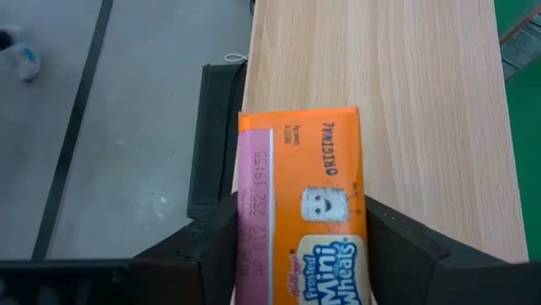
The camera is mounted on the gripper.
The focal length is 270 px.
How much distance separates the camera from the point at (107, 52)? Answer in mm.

~1475 mm.

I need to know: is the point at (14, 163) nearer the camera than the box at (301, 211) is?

No.

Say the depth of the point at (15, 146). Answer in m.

~1.39 m.

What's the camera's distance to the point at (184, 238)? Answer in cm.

~7 cm.

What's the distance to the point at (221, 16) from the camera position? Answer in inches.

~57 in.

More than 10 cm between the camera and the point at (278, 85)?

Yes.

